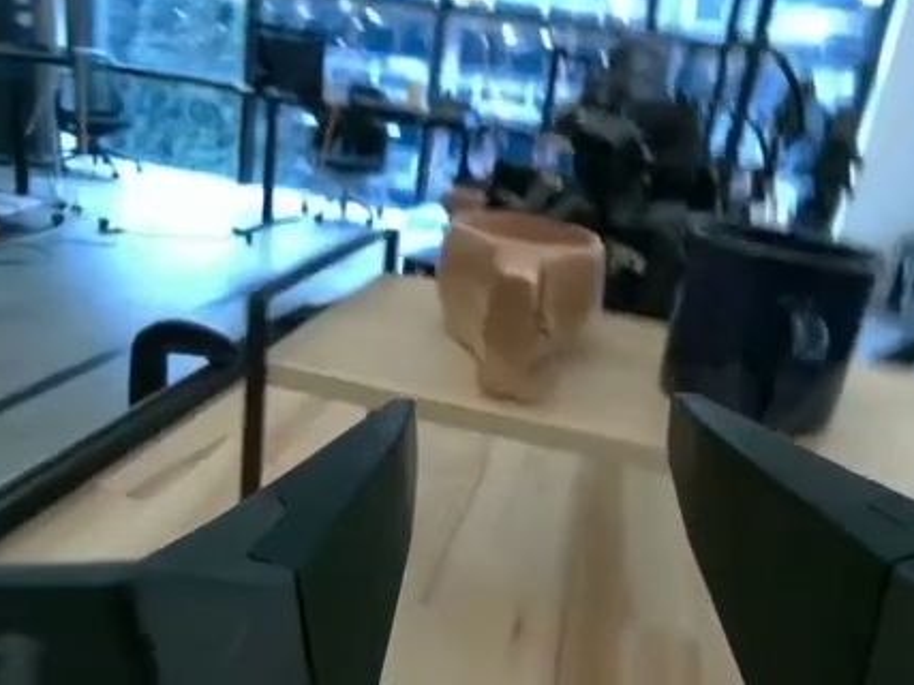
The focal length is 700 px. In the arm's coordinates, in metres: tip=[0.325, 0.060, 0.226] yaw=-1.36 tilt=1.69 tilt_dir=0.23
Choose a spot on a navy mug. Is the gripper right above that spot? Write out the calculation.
Navy mug: pixel (769, 322)
Going straight down, the gripper lands: below the picture
Gap right in the picture ≈ 0.124 m
Gap up in the picture ≈ 0.195 m
Picture right, in the arm's axes = (cos(yaw), sin(yaw)) = (cos(-1.36), sin(-1.36)) = (0.209, -0.978)
Picture up, in the arm's axes = (-sin(yaw), cos(yaw)) = (0.978, 0.209)
Move = gap right * picture right + gap up * picture up = 0.124 * (0.209, -0.978) + 0.195 * (0.978, 0.209) = (0.217, -0.081) m
Goal = tip + move = (0.325, 0.060) + (0.217, -0.081) = (0.542, -0.021) m
Distance to move = sqrt(0.217^2 + (-0.081)^2) = 0.232 m
Lined up (within 0.02 m)? 0.232 >= 0.02, so no
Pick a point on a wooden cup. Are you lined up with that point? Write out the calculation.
Wooden cup: pixel (516, 296)
Going straight down, the gripper lands: below the picture
Gap right in the picture ≈ 0.011 m
Gap up in the picture ≈ 0.195 m
Picture right, in the arm's axes = (cos(yaw), sin(yaw)) = (cos(-1.36), sin(-1.36)) = (0.209, -0.978)
Picture up, in the arm's axes = (-sin(yaw), cos(yaw)) = (0.978, 0.209)
Move = gap right * picture right + gap up * picture up = 0.011 * (0.209, -0.978) + 0.195 * (0.978, 0.209) = (0.193, 0.030) m
Goal = tip + move = (0.325, 0.060) + (0.193, 0.030) = (0.518, 0.090) m
Distance to move = sqrt(0.193^2 + 0.030^2) = 0.195 m
Lined up (within 0.02 m)? 0.195 >= 0.02, so no
